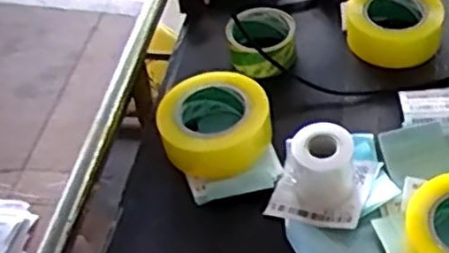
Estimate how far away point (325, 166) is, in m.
0.691
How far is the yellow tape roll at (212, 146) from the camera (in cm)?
78.1
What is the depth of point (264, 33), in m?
0.879
